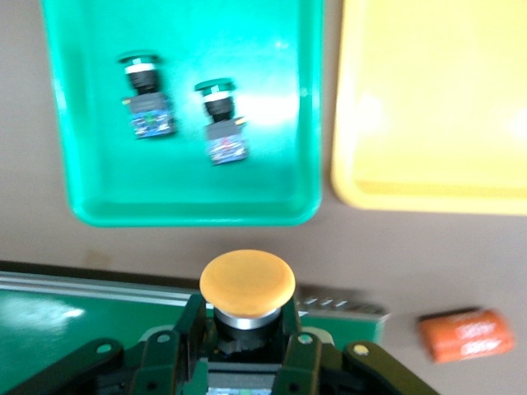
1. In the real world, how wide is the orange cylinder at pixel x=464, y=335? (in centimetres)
5.1 centimeters
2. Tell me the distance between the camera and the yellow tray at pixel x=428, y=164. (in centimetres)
33.5 centimeters
